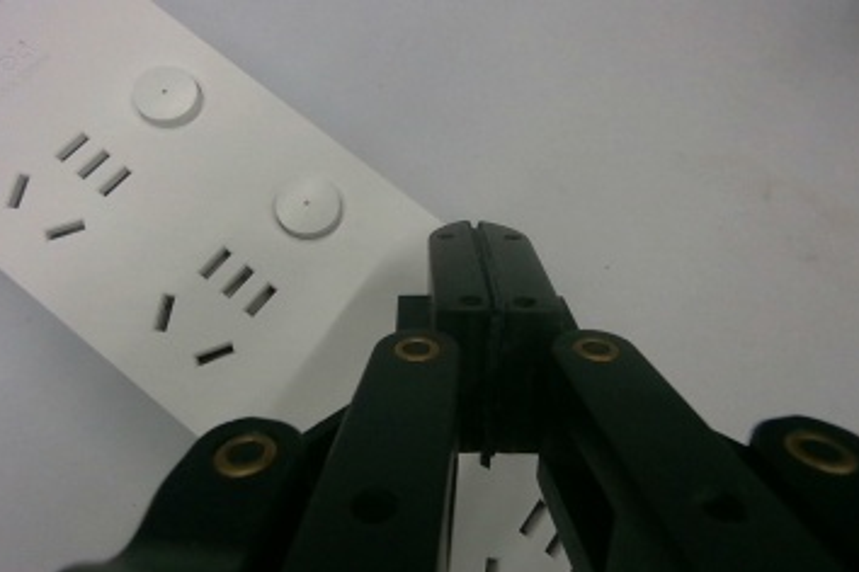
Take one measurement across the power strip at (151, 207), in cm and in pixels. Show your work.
Actual size ≈ 6.6 cm
Opposite edges: (64, 320), (251, 81)
Size in the image = sqrt((251 - 64)^2 + (320 - 81)^2) = 303 px
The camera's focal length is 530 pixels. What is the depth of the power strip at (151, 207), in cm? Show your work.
Depth = focal length * actual size / size in the image = 530 * 6.6 / 303 = 11.5 cm
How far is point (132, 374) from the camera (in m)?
0.104
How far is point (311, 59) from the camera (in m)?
0.163
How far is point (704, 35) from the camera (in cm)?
18.1
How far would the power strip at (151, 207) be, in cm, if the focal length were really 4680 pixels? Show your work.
Depth = focal length * actual size / size in the image = 4680 * 6.6 / 303 = 101.9 cm
